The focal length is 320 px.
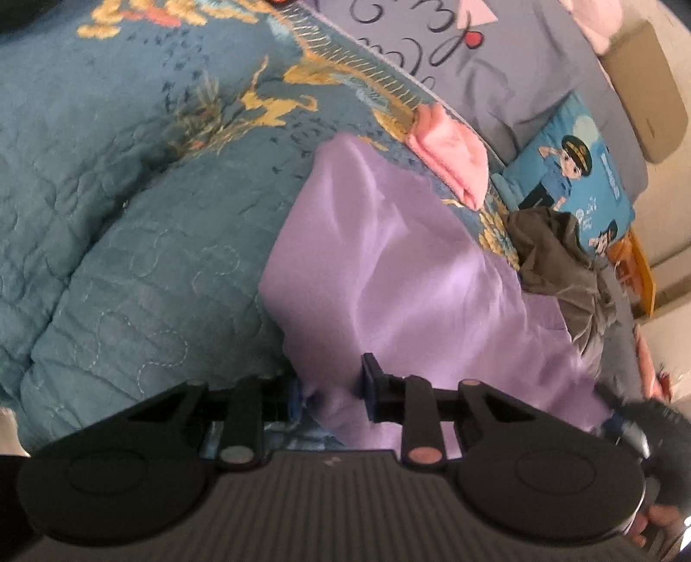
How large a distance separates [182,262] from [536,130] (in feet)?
2.547

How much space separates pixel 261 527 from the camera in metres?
0.041

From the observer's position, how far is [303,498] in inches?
1.93

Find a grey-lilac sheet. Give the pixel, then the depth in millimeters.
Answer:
(531, 74), 499 millimeters

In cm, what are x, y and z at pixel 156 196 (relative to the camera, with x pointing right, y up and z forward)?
(-12.9, 6.3, 20.6)

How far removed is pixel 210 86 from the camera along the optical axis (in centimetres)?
26.6

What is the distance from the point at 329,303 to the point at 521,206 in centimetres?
60.0

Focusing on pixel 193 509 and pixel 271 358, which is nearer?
pixel 193 509

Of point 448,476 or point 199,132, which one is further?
point 199,132

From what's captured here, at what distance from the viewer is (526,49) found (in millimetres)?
465

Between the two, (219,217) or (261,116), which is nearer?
(219,217)

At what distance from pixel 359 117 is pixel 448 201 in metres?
0.153

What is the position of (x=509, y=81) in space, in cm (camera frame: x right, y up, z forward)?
(39.2, 44.5, 52.6)

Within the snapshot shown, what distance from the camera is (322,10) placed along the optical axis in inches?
19.17

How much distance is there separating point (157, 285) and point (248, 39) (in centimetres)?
34.9

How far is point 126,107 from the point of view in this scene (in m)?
0.188

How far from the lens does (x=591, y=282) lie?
42.3 centimetres

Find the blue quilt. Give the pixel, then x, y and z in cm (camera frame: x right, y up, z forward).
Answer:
[130,225], at (-13.9, 4.0, 18.7)

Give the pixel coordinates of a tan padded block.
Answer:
[648,91]

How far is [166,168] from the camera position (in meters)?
0.238

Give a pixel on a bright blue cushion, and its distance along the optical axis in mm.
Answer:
(575,173), 532 mm
